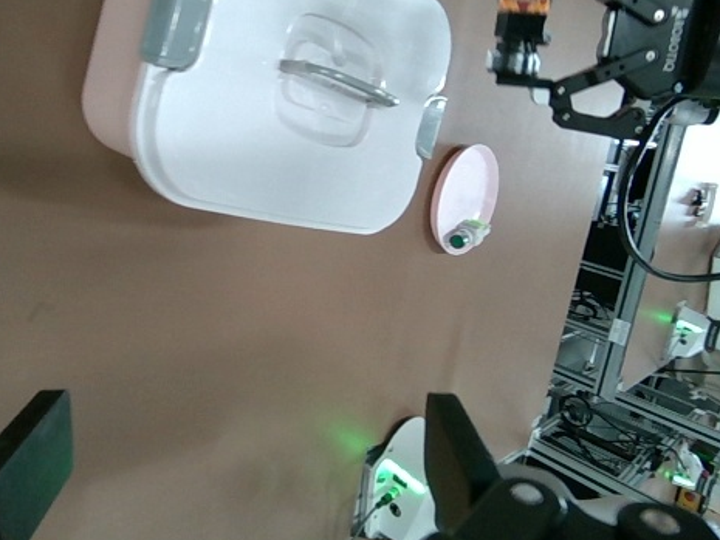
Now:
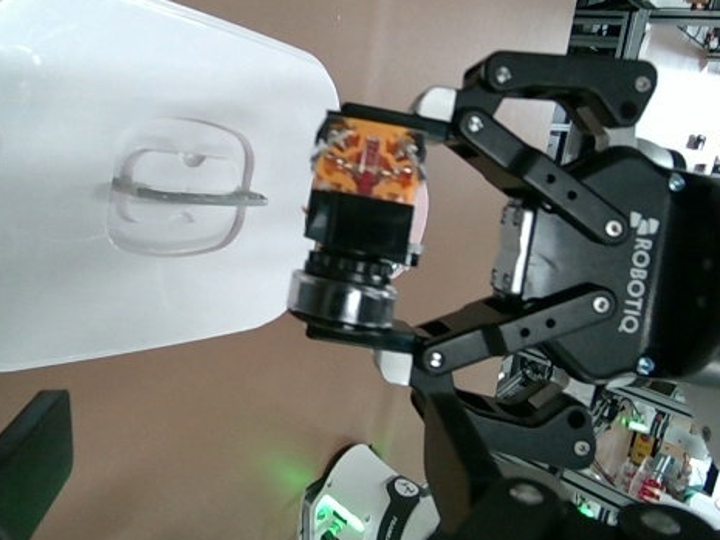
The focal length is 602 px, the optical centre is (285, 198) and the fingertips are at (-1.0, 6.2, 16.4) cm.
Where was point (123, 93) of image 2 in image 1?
out of view
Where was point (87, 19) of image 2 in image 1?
out of view
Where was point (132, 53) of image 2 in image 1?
out of view
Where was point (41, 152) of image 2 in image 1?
[239, 19]
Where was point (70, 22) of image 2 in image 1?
out of view
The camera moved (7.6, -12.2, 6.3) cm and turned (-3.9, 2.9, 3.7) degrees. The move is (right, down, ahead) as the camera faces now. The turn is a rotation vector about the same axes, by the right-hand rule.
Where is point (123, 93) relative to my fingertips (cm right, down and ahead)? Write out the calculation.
In image 1: out of view, so can't triangulate
Estimated depth ≈ 36.7 cm
Right of the camera = (x - centre x) * depth / focal length = (123 - 285) * 36.7 / 602 = -9.9 cm
Down from the camera = (y - centre y) * depth / focal length = (93 - 198) * 36.7 / 602 = -6.4 cm
From the fingertips = (right, down, depth) - fingertips = (-9.9, -6.4, 36.7) - (-1.0, 6.2, 16.4) = (-8.9, -12.6, 20.3) cm
If I closed now, would that point be between the fingertips? no
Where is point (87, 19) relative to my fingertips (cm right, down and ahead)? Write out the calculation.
In image 1: out of view, so can't triangulate
Estimated depth ≈ 33.8 cm
Right of the camera = (x - centre x) * depth / focal length = (87 - 285) * 33.8 / 602 = -11.1 cm
Down from the camera = (y - centre y) * depth / focal length = (19 - 198) * 33.8 / 602 = -10.1 cm
From the fingertips = (right, down, depth) - fingertips = (-11.1, -10.1, 33.8) - (-1.0, 6.2, 16.4) = (-10.1, -16.3, 17.4) cm
If I closed now, would that point be between the fingertips? no
